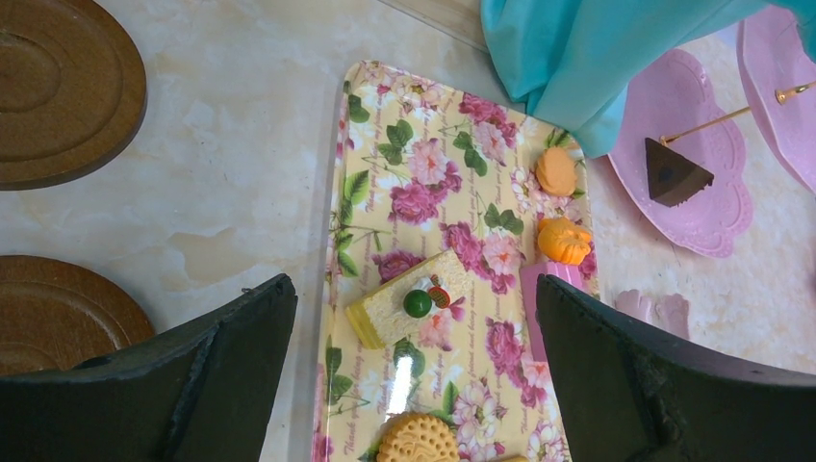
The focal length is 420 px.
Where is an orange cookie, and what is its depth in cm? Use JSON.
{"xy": [420, 440], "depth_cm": 22.4}
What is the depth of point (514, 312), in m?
0.288
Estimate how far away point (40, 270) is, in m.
0.173
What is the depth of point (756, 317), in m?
0.450
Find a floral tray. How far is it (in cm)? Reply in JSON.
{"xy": [437, 190], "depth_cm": 28.6}
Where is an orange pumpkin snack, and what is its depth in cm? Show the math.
Pixel: (565, 238)
Edge pixels: (537, 238), (589, 242)
Span in pixels = sqrt((589 - 537)^2 + (242 - 238)^2) = 52 px
Physical span: about 3.9 cm
Distance = focal length * physical span / span in pixels = 420 * 3.9 / 52 = 31.5 cm
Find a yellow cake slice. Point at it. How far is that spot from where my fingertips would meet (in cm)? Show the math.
Where the fingertips would meet: at (414, 285), depth: about 14.9 cm
Yellow cake slice: at (381, 321), depth: about 20.9 cm
Forward = object depth - fingertip depth = 20.9 - 14.9 = 6.0 cm
Right of the fingertips: about -1.7 cm
Down from the fingertips: about 2.6 cm
Straight-line distance = sqrt(forward^2 + right^2 + down^2) = sqrt(6.0^2 + (-1.7)^2 + 2.6^2) = 6.8 cm
